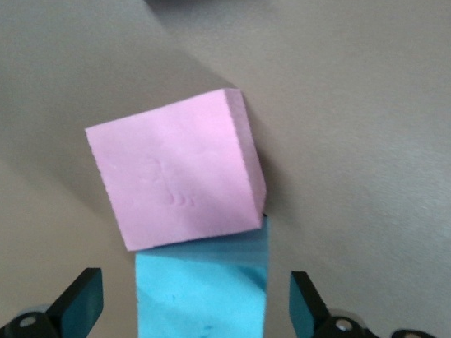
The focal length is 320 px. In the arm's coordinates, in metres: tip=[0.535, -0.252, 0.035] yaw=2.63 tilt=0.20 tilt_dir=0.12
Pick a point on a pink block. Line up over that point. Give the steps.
Pink block: pixel (177, 168)
Where the gripper would land: (196, 287)
Offset right in the picture: about -0.001 m
Offset up in the picture: about 0.068 m
Picture right, in the arm's axes = (cos(yaw), sin(yaw)) = (cos(2.63), sin(2.63)) = (-0.872, 0.490)
Picture up, in the arm's axes = (-sin(yaw), cos(yaw)) = (-0.490, -0.872)
Move = offset right * picture right + offset up * picture up = -0.001 * (-0.872, 0.490) + 0.068 * (-0.490, -0.872) = (-0.032, -0.060) m
New position = tip + move = (0.535, -0.252) + (-0.032, -0.060) = (0.503, -0.312) m
Length of the move = sqrt((-0.032)^2 + (-0.060)^2) = 0.068 m
Lined up before the move (within 0.02 m)? 0.068 >= 0.02, so no
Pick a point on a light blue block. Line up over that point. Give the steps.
Light blue block: pixel (202, 299)
Where the gripper would land: (196, 287)
Offset right in the picture: about 0.006 m
Offset up in the picture: about 0.005 m (as if seen from straight overhead; perspective puts the point's pixel below the landing spot)
Picture right, in the arm's axes = (cos(yaw), sin(yaw)) = (cos(2.63), sin(2.63)) = (-0.872, 0.490)
Picture up, in the arm's axes = (-sin(yaw), cos(yaw)) = (-0.490, -0.872)
Move = offset right * picture right + offset up * picture up = 0.006 * (-0.872, 0.490) + 0.005 * (-0.490, -0.872) = (-0.008, -0.001) m
New position = tip + move = (0.535, -0.252) + (-0.008, -0.001) = (0.527, -0.253) m
Length of the move = sqrt((-0.008)^2 + (-0.001)^2) = 0.008 m
Lined up before the move (within 0.02 m)? 0.008 < 0.02, so yes
